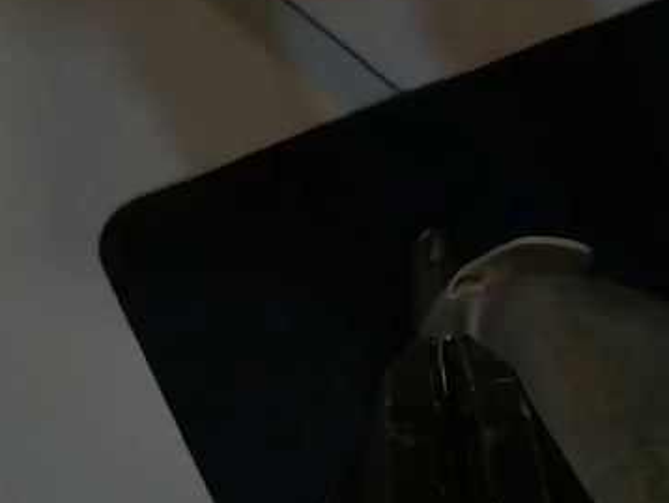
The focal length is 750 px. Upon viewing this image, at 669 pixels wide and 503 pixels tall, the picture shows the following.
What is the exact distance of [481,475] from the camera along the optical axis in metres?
0.07

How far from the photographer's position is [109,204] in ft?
2.04

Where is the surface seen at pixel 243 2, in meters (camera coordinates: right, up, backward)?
(-0.071, 0.199, -0.609)

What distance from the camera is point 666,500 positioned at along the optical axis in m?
0.10

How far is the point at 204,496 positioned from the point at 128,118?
0.32 m

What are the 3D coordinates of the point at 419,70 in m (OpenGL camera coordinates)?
(0.072, 0.150, -0.619)

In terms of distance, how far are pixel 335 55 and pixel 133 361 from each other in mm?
304

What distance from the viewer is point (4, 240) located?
0.62m

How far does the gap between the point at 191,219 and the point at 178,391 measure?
145 millimetres

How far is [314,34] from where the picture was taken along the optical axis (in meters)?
0.61

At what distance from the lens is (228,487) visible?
0.64m

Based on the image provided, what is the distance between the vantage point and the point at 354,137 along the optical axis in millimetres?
621

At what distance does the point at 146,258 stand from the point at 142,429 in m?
0.14

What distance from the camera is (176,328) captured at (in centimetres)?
63.1

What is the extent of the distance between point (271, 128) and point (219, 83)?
0.06 metres

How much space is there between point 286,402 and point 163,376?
0.10 meters

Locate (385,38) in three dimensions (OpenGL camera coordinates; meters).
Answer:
(0.043, 0.175, -0.617)

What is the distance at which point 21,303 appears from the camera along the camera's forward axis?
627 mm
